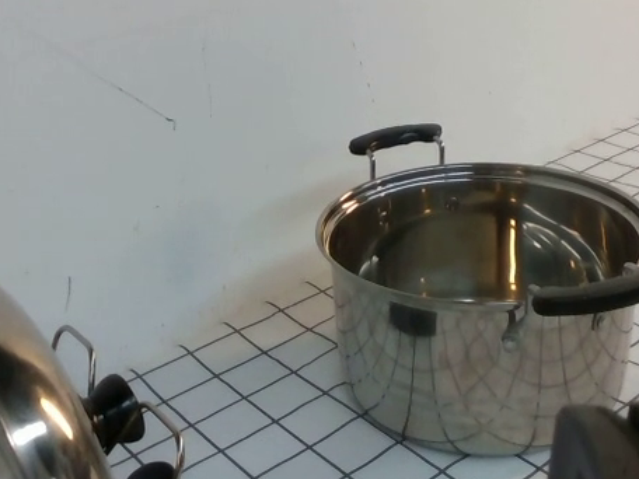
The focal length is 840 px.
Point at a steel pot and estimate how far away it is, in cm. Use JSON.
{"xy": [491, 282], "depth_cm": 67.9}
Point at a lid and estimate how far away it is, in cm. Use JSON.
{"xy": [14, 429], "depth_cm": 32.2}
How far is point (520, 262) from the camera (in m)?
0.67
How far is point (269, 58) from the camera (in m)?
0.71
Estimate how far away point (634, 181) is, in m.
0.95
